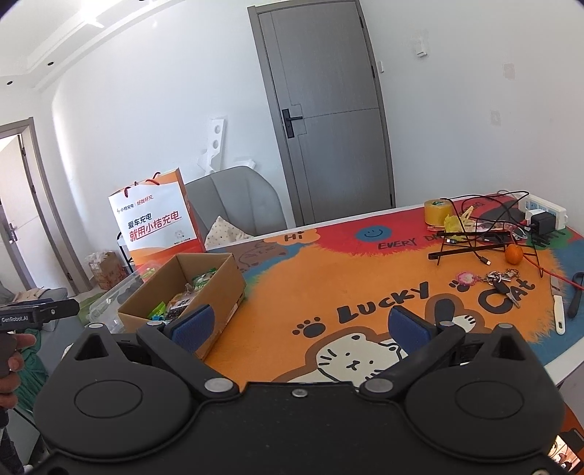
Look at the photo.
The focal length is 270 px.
Do you think pixel (x=174, y=65) or pixel (x=502, y=221) is closer to the camera?
Answer: The closer one is pixel (x=502, y=221).
How far from the camera would you say pixel (x=449, y=100) is?
Answer: 0.985 meters, roughly.
how much deeper in the frame is pixel (x=361, y=203) than pixel (x=377, y=241)
Answer: I'd say 1.609 meters.
Am I right that pixel (x=218, y=388) is closer to the camera than pixel (x=375, y=324), or not? Answer yes or no.
Answer: yes
